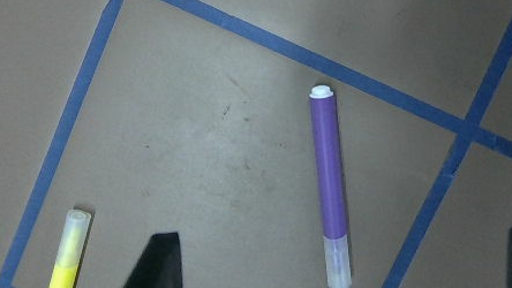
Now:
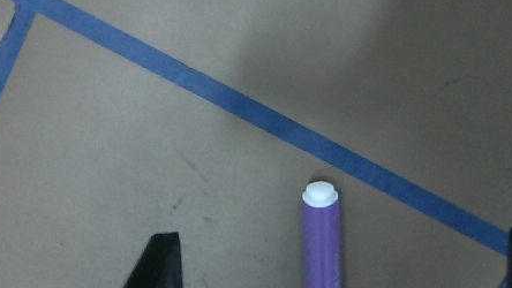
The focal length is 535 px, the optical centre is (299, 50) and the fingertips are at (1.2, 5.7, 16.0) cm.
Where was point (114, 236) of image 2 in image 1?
[184, 137]
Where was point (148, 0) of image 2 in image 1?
out of view
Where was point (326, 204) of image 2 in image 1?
[325, 96]
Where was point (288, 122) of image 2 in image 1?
[297, 48]
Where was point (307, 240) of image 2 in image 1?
[314, 124]
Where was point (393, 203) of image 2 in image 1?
[370, 98]
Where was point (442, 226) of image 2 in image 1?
[404, 112]
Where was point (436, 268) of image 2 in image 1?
[404, 142]
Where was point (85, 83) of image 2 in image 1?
[162, 31]
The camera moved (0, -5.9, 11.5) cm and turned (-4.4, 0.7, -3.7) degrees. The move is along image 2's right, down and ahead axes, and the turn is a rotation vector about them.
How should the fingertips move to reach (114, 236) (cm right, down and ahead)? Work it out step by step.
Same point in image 1: (184, 137)
Lens distortion: small
Without the rotation = (184, 137) rotated by (4.4, -0.7, 3.7) degrees = (174, 88)
Shift in y = 88 - 236 = -148 px
Pixels from centre = 88 - 50 = 38 px
Depth = (focal length * move down - pixels from centre * move ahead) / shift = (535 * (-5.9) - 38 * 11.5) / (-148) = (-3156.5 - 437) / (-148) = -3593.5 / (-148) = 24.3 cm
Right of the camera = (x - centre x) * depth / focal length = (114 - 299) * 24.3 / 535 = -8.4 cm
Down from the camera = (y - centre y) * depth / focal length = (236 - 50) * 24.3 / 535 = 8.4 cm
Offset = (right, down, depth) - fingertips = (-8.4, 8.4, 24.3) - (1.2, 5.7, 16.0) = (-9.6, 2.7, 8.3) cm
Would closing now pinch that exact spot? no
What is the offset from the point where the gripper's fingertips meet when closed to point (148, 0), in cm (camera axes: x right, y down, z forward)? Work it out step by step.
Same point in image 1: out of view, so can't triangulate
Depth by eye ≈ 22.2 cm
Right of the camera = (x - centre x) * depth / focal length = (148 - 299) * 22.2 / 535 = -6.3 cm
Down from the camera = (y - centre y) * depth / focal length = (0 - 50) * 22.2 / 535 = -2.1 cm
Offset = (right, down, depth) - fingertips = (-6.3, -2.1, 22.2) - (1.2, 5.7, 16.0) = (-7.5, -7.8, 6.2) cm
Would closing now pinch that exact spot? no
